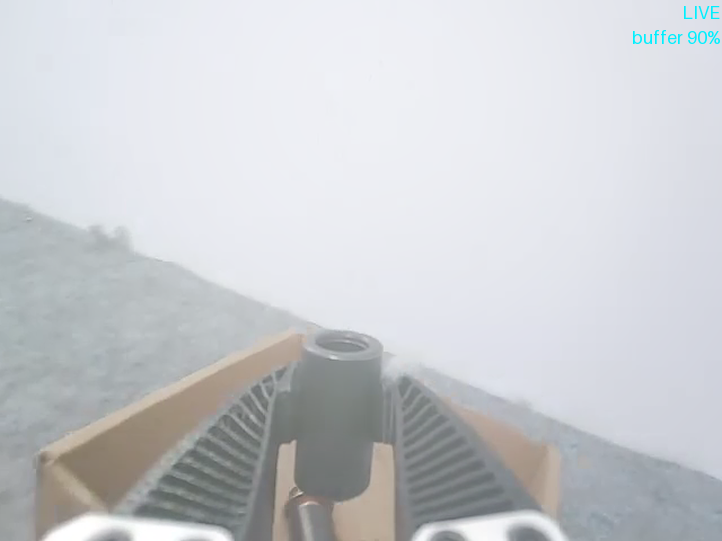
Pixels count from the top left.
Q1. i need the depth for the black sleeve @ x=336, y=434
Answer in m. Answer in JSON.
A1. {"answer_m": 0.110}

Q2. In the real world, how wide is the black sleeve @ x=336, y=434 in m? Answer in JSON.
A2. {"answer_m": 0.019}

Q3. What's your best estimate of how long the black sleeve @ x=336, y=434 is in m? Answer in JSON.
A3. {"answer_m": 0.038}

